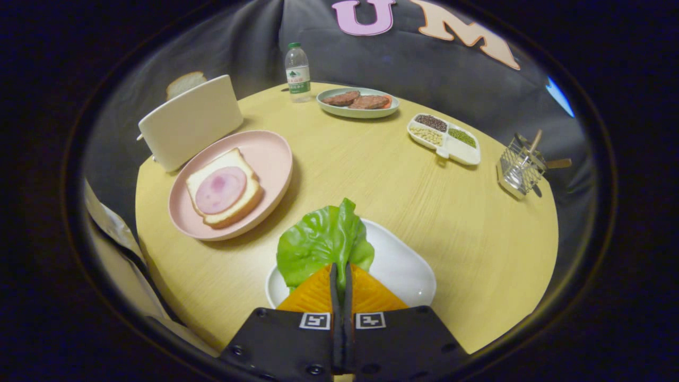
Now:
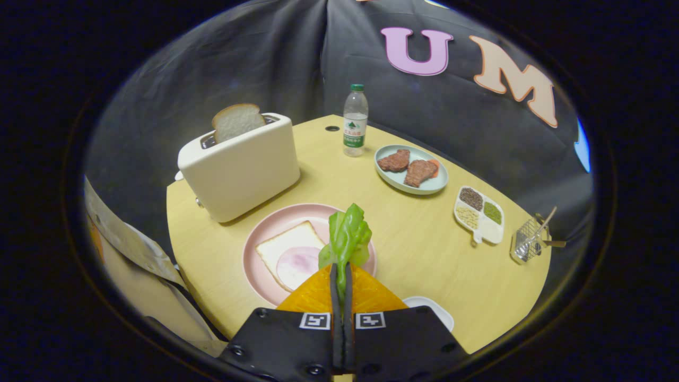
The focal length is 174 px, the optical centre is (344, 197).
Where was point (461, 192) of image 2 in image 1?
[417, 117]
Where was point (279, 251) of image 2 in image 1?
[202, 177]
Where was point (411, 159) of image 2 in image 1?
[360, 96]
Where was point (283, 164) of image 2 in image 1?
[225, 111]
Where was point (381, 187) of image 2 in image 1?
[324, 118]
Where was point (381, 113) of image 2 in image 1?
[336, 71]
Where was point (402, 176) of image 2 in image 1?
[347, 107]
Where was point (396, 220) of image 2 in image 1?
[335, 142]
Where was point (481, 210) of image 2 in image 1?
[446, 132]
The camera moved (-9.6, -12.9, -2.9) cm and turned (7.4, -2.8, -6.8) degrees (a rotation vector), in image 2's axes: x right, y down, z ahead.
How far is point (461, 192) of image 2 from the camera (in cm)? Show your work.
Match in image 1: (417, 117)
Lens distortion: too large to triangulate
Depth by eye ≈ 37.6 cm
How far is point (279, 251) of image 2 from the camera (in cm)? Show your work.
Match in image 1: (202, 177)
Lens distortion: too large to triangulate
Depth by eye ≈ 24.4 cm
